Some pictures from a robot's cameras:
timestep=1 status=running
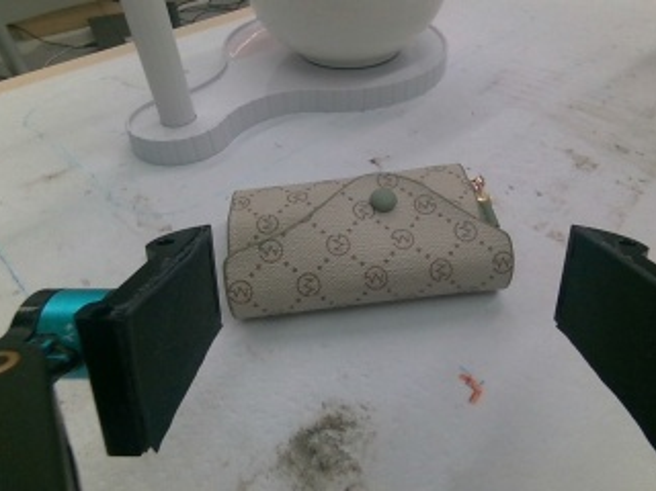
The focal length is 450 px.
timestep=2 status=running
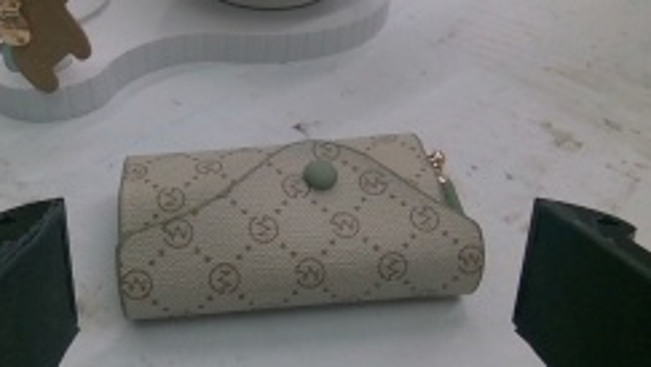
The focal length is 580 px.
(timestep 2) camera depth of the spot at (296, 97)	27.7 centimetres
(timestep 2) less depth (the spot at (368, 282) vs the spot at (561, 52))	the spot at (368, 282)
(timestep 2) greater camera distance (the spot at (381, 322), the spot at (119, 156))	the spot at (119, 156)
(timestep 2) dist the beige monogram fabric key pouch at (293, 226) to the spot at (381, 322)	4.2 centimetres
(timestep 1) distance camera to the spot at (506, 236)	16.5 centimetres
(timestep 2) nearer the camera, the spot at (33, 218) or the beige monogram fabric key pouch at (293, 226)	the spot at (33, 218)
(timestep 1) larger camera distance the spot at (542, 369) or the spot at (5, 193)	the spot at (5, 193)
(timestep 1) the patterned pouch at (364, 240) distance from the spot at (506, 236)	5.5 centimetres
